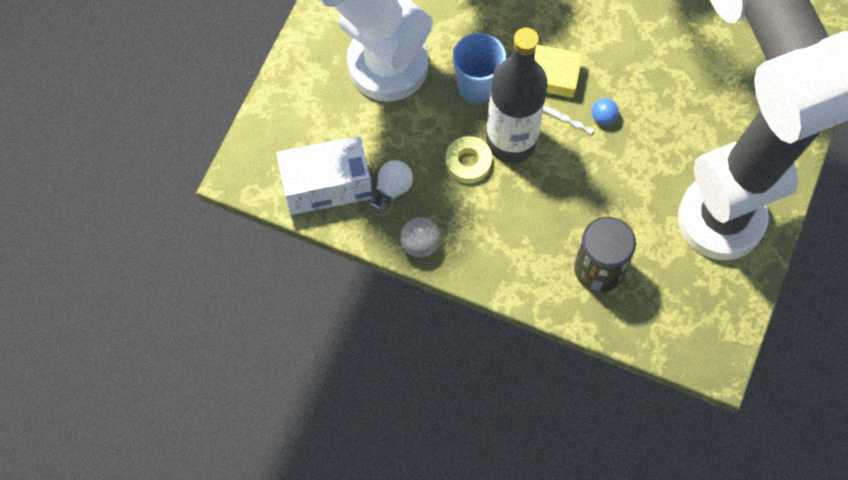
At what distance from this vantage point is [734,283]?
189.7 centimetres

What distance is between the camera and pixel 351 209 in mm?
1938

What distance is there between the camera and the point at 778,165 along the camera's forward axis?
1.64 meters

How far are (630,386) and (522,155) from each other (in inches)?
38.19

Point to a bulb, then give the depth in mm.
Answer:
(390, 184), 1905 mm

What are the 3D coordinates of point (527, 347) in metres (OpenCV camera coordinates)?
(0.217, 0.226, 2.797)

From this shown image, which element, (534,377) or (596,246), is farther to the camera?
(534,377)

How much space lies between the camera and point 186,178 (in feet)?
9.63

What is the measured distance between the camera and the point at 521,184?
1.95 m

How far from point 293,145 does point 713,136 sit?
2.047 feet

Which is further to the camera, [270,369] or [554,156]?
[270,369]

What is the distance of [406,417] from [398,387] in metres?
0.07

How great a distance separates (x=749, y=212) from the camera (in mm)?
1813

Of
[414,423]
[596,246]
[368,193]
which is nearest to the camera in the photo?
[596,246]

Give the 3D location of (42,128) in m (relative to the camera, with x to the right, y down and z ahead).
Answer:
(-0.853, -0.249, 2.981)

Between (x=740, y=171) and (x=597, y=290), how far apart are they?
28.9cm

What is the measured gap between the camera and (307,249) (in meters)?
2.88

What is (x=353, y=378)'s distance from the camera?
277.2cm
